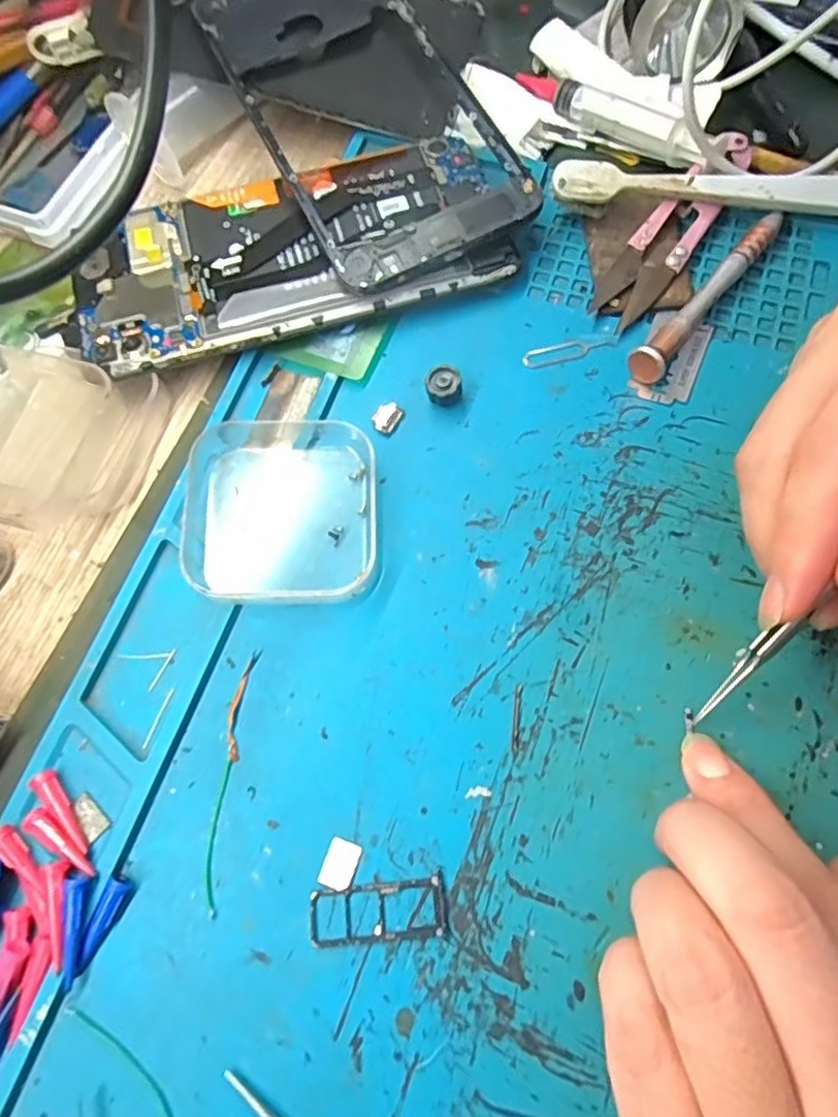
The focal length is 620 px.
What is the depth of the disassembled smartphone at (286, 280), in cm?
24.7
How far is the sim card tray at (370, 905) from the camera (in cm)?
17.5
